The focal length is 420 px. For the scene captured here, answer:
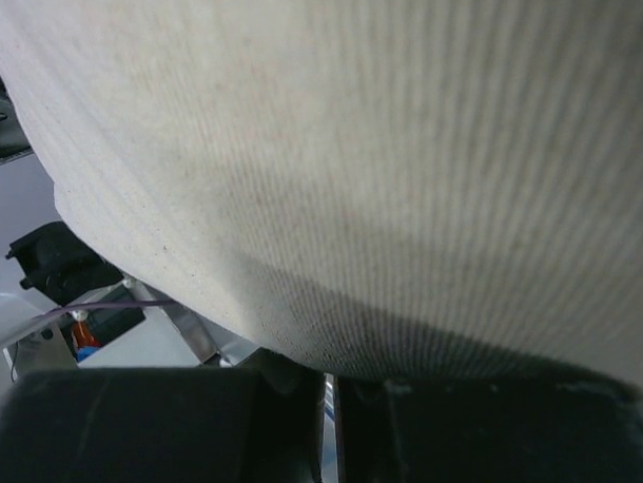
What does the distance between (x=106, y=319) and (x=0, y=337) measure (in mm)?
2821

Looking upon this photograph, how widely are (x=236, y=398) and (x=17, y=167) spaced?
805mm

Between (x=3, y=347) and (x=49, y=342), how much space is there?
68.6 cm

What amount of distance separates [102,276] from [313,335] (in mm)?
481

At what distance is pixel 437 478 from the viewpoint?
28 mm

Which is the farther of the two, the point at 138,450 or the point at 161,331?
the point at 161,331

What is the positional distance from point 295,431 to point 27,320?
1.758 feet

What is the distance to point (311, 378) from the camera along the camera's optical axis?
0.072 metres

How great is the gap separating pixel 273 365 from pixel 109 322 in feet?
10.872

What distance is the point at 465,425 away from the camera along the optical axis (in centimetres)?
3.0

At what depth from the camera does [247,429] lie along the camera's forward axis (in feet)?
0.101

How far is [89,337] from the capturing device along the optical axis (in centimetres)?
290.7

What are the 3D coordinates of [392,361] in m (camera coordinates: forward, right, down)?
(0.071, 0.012, 0.021)

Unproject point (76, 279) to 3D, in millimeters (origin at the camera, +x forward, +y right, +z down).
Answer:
(469, -276, 43)

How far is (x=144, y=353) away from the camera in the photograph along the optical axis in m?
2.791

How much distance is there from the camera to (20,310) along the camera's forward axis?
45.5 cm

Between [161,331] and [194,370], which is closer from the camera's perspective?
[194,370]

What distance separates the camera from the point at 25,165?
674 mm

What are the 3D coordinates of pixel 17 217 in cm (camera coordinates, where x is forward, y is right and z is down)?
(70.2, -51.0, -4.0)

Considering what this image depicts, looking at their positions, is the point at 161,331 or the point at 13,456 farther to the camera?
the point at 161,331

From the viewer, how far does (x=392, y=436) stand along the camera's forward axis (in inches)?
1.20
